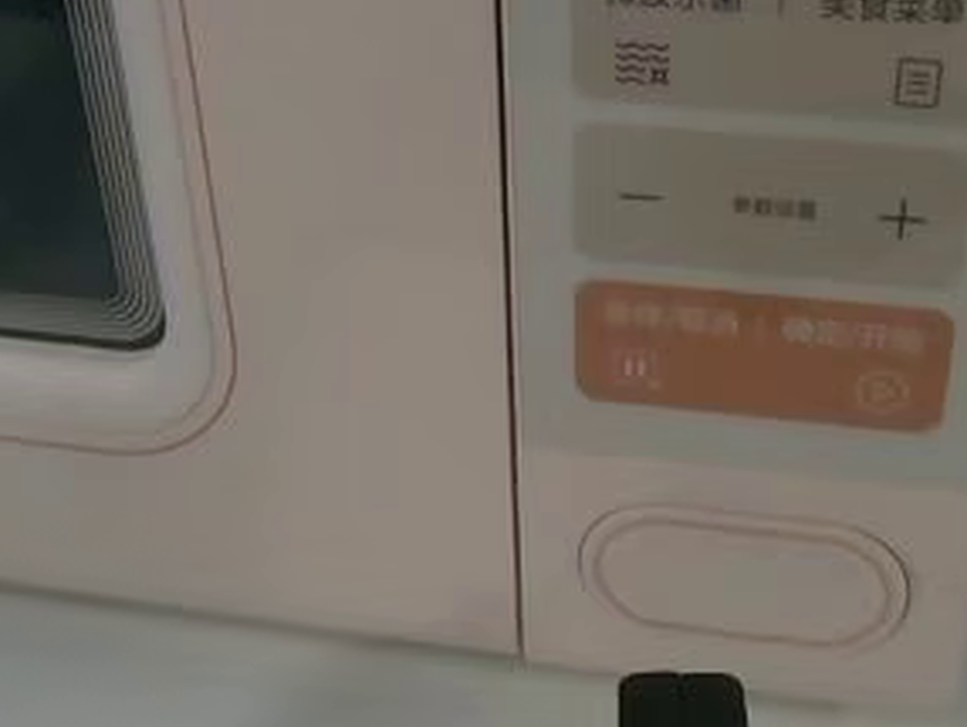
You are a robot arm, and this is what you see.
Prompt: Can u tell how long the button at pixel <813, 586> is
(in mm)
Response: I'd say 57 millimeters.

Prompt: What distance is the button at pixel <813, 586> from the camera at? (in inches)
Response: The button at pixel <813, 586> sits about 9.0 inches away.

